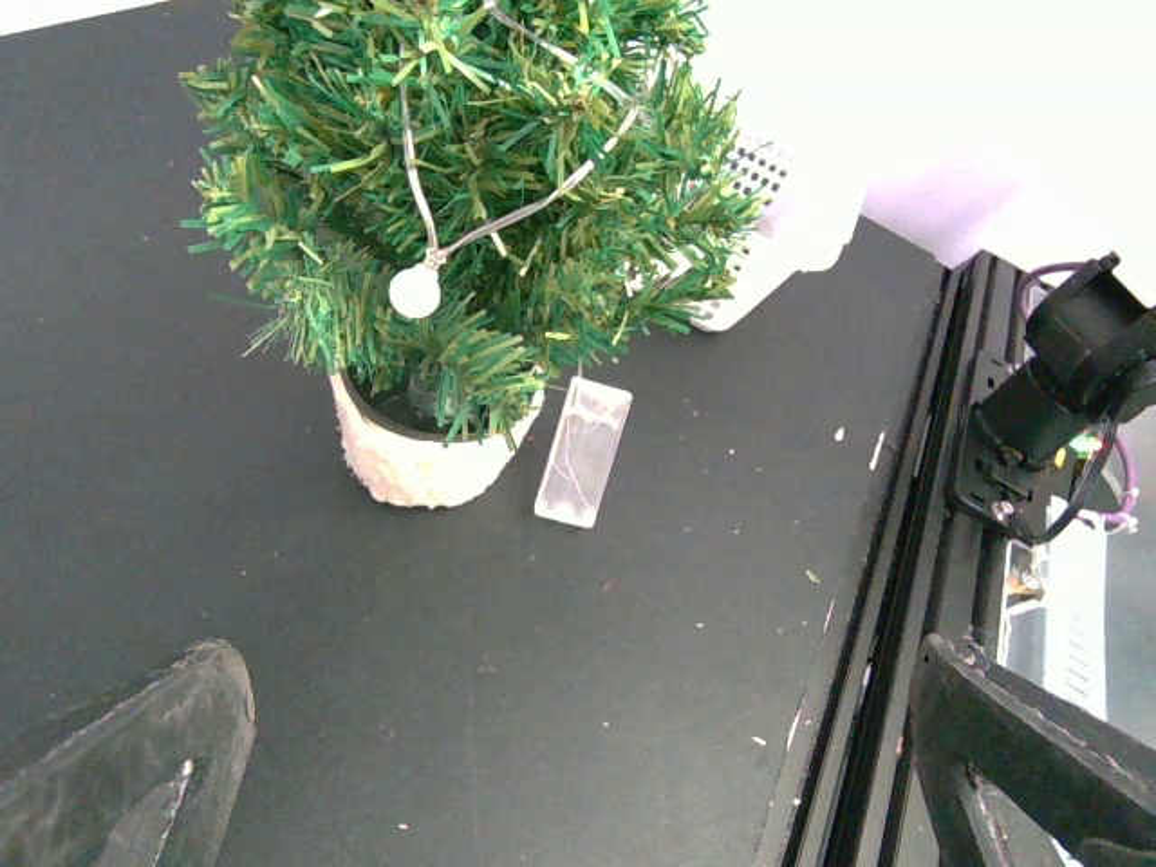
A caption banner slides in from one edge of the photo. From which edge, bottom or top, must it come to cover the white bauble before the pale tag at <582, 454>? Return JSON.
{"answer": "top"}
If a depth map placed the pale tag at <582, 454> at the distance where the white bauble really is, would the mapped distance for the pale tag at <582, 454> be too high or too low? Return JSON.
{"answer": "too low"}
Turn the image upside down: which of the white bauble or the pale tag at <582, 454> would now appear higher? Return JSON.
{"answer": "the pale tag"}
